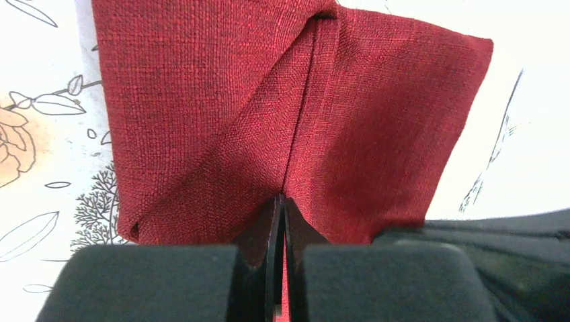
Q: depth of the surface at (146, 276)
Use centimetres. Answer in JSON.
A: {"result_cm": 3.2}
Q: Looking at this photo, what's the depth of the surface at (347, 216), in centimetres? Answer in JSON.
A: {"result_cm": 15.0}
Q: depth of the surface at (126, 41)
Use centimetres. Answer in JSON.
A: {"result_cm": 7.7}
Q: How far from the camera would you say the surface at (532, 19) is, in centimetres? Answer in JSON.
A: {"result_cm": 35.7}
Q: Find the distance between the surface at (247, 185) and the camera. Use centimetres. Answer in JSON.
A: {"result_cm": 12.0}
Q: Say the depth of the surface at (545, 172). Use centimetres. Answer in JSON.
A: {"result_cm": 55.5}
